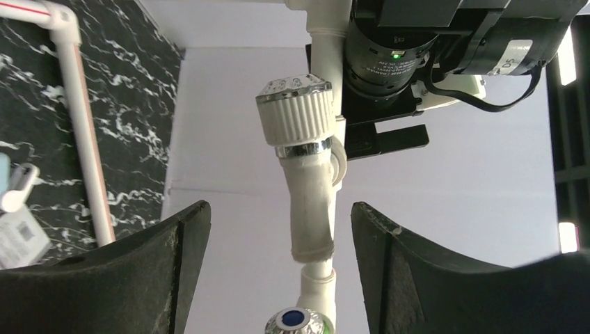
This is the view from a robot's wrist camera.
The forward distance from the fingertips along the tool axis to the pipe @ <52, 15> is 31.8cm.
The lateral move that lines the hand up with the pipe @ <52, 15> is 29.8cm left.
